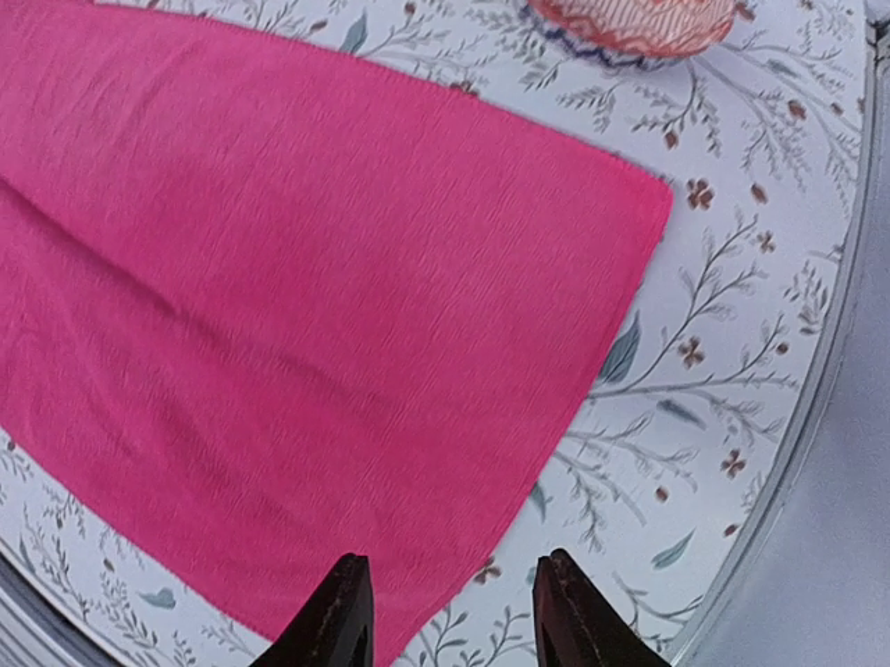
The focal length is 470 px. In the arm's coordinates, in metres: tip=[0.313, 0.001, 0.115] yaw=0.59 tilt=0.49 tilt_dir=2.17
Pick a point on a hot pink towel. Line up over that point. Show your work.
Hot pink towel: pixel (316, 292)
Spot straight below the gripper: (454, 462)
Offset right in the picture ≈ -0.061 m
Offset up in the picture ≈ 0.077 m
Picture right, in the arm's axes = (cos(yaw), sin(yaw)) = (cos(0.59), sin(0.59)) = (0.831, 0.556)
Picture up, in the arm's axes = (-sin(yaw), cos(yaw)) = (-0.556, 0.831)
Move = offset right · picture right + offset up · picture up = -0.061 · (0.831, 0.556) + 0.077 · (-0.556, 0.831) = (-0.094, 0.030) m
New position = tip + move = (0.313, 0.001) + (-0.094, 0.030) = (0.219, 0.031) m
Distance to move = √((-0.094)² + 0.030²) = 0.099 m
Lined up before moving (within 0.02 m)? 0.099 ≥ 0.02, so no
